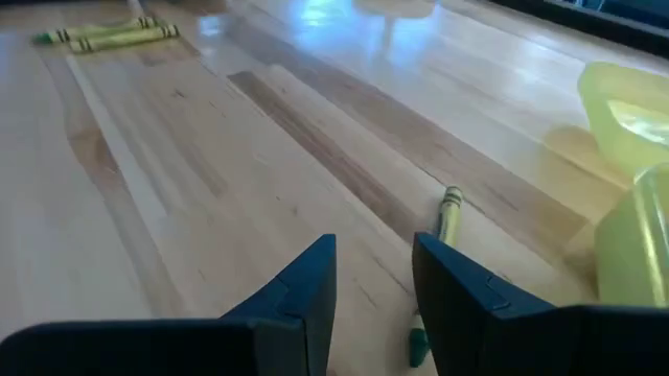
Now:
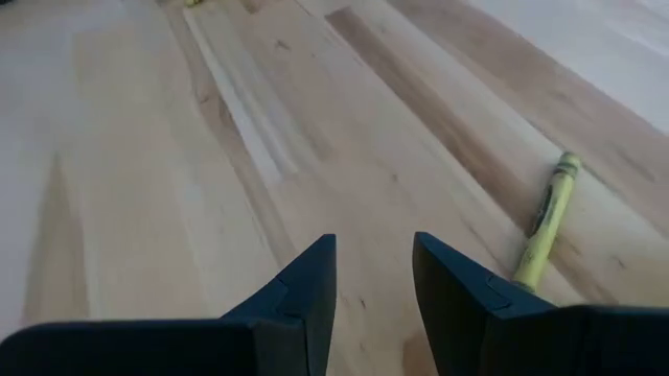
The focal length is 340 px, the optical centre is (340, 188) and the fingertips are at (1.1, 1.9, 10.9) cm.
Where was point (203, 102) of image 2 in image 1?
[76, 140]
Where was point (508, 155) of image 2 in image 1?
[401, 190]
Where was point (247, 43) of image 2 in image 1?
[140, 90]
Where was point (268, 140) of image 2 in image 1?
[153, 177]
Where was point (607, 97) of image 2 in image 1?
[474, 149]
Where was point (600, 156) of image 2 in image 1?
[475, 191]
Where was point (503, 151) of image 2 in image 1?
[396, 187]
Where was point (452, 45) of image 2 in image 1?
[346, 105]
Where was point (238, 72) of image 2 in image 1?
[126, 114]
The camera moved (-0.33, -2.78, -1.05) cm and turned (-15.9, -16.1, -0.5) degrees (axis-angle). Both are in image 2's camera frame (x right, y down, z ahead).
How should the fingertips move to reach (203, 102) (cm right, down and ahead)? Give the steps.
Match in image 1: (76, 140)
Lens distortion: small
With the camera's turn undone = (76, 140) rotated by (15.9, 16.1, 0.5) degrees = (193, 51)
Disparity in y = 51 - 102 = -51 px
Pixels from centre = 51 - 188 = -137 px
Depth = (focal length * move down - pixels from centre * move ahead) / disparity = (340 * (-2.78) - (-137) * (-1.05)) / (-51) = (-945.2 - 143.85) / (-51) = -1089.05 / (-51) = 21.4 cm
Right of the camera = (x - centre x) * depth / focal length = (203 - 340) * 21.4 / 340 = -8.6 cm
Down from the camera = (y - centre y) * depth / focal length = (102 - 188) * 21.4 / 340 = -5.4 cm
Offset = (right, down, depth) - fingertips = (-8.6, -5.4, 21.4) - (1.1, 1.9, 10.9) = (-9.7, -7.3, 10.5) cm
Would closing now pinch that exact spot? no
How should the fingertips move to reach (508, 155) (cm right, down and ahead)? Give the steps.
Match in image 1: (401, 190)
Lens distortion: small
With the camera's turn undone = (401, 190) rotated by (15.9, 16.1, 0.5) degrees = (514, 89)
Disparity in y = 89 - 155 = -66 px
Pixels from centre = 89 - 188 = -99 px
Depth = (focal length * move down - pixels from centre * move ahead) / disparity = (340 * (-2.78) - (-99) * (-1.05)) / (-66) = (-945.2 - 103.95) / (-66) = -1049.15 / (-66) = 15.9 cm
Right of the camera = (x - centre x) * depth / focal length = (508 - 340) * 15.9 / 340 = 7.9 cm
Down from the camera = (y - centre y) * depth / focal length = (155 - 188) * 15.9 / 340 = -1.5 cm
Offset = (right, down, depth) - fingertips = (7.9, -1.5, 15.9) - (1.1, 1.9, 10.9) = (6.8, -3.4, 5.0) cm
Would closing now pinch that exact spot? no
